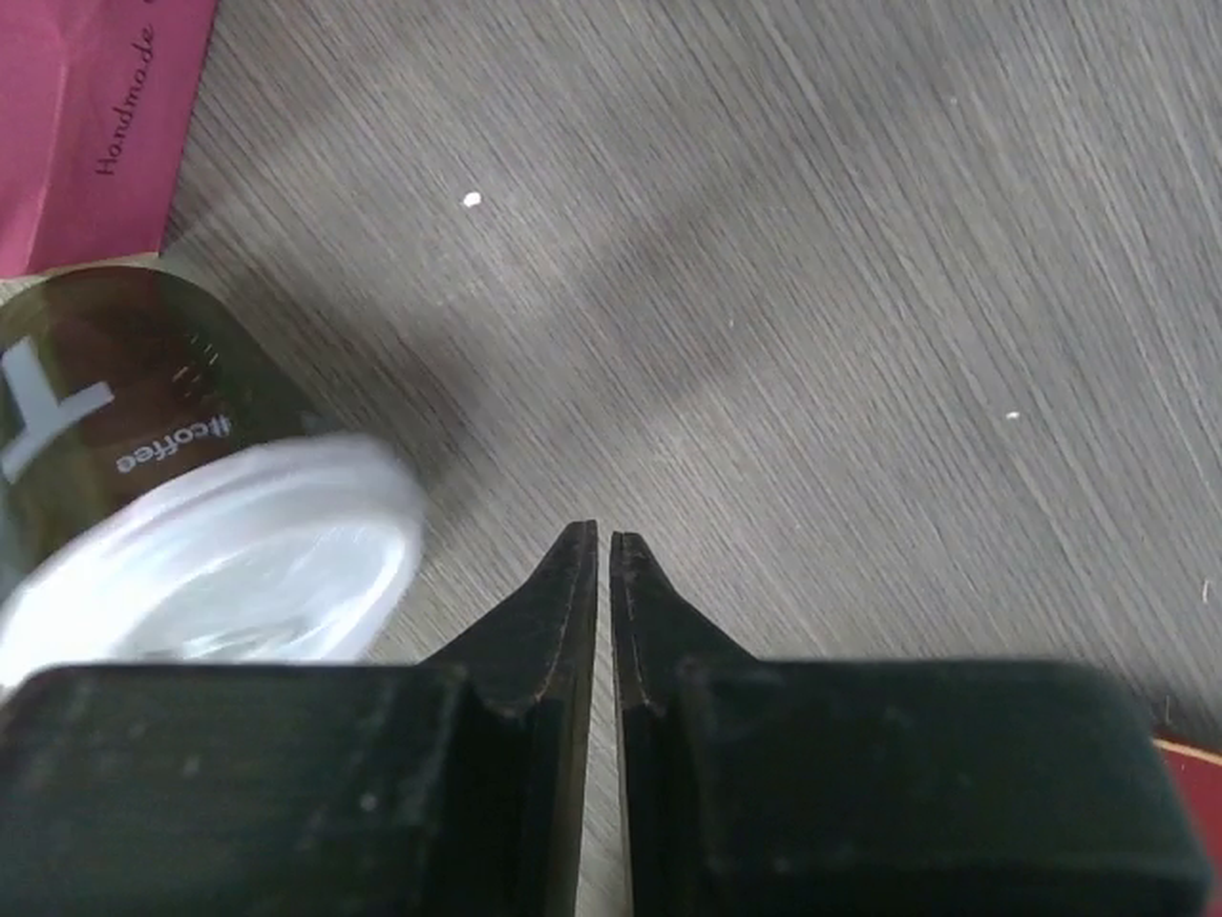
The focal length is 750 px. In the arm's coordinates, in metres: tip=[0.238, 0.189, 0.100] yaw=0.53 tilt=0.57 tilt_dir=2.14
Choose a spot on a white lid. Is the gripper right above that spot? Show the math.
White lid: at (273, 554)
Where the gripper would land: (610, 430)
Error right in the picture: about -0.068 m
Error up in the picture: about -0.004 m
Picture right, in the arm's axes = (cos(yaw), sin(yaw)) = (cos(0.53), sin(0.53)) = (0.863, 0.506)
Picture up, in the arm's axes = (-sin(yaw), cos(yaw)) = (-0.506, 0.863)
Move = error right * picture right + error up * picture up = -0.068 * (0.863, 0.506) + (-0.004) * (-0.506, 0.863) = (-0.057, -0.038) m
New position = tip + move = (0.238, 0.189) + (-0.057, -0.038) = (0.181, 0.151) m
Distance to move = sqrt((-0.057)^2 + (-0.038)^2) = 0.069 m
Lined up (within 0.02 m)? 0.069 >= 0.02, so no
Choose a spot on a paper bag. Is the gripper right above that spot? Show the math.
Paper bag: at (100, 75)
Where the gripper would land: (610, 430)
Error right in the picture: about -0.112 m
Error up in the picture: about 0.092 m
Picture right, in the arm's axes = (cos(yaw), sin(yaw)) = (cos(0.53), sin(0.53)) = (0.863, 0.506)
Picture up, in the arm's axes = (-sin(yaw), cos(yaw)) = (-0.506, 0.863)
Move = error right * picture right + error up * picture up = -0.112 * (0.863, 0.506) + 0.092 * (-0.506, 0.863) = (-0.143, 0.023) m
New position = tip + move = (0.238, 0.189) + (-0.143, 0.023) = (0.095, 0.212) m
Distance to move = sqrt((-0.143)^2 + 0.023^2) = 0.145 m
Lined up (within 0.02 m)? 0.145 >= 0.02, so no
